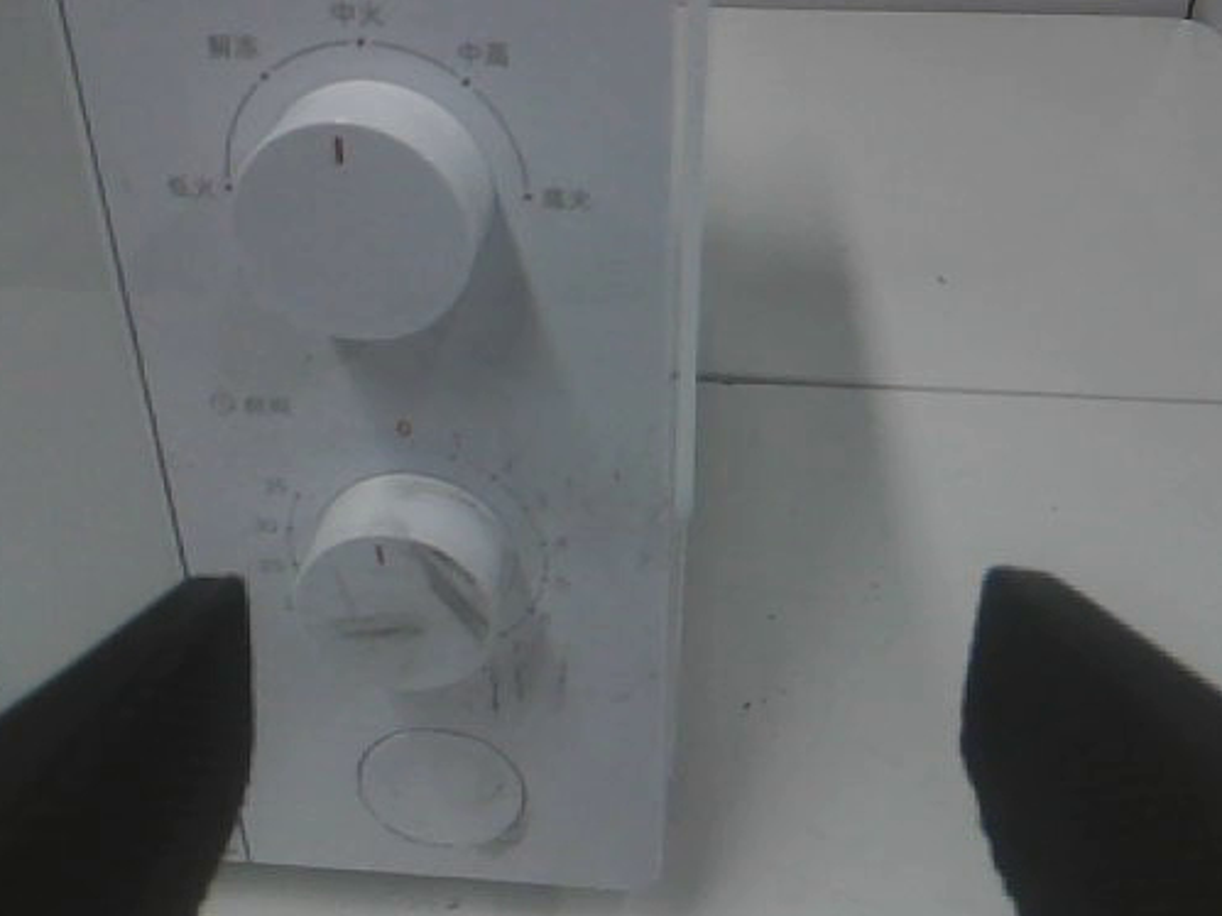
Question: The round button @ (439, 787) stays put while the round white dial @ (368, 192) is moved to it. Is that move closer to the camera or farther from the camera?
Answer: farther

Question: When the round white dial is moved to the round button, is the motion up or down in the image?
Answer: down

Question: Is the round white dial too wide for the robot's fingers, which open to 8 cm? Yes or no?
Answer: no

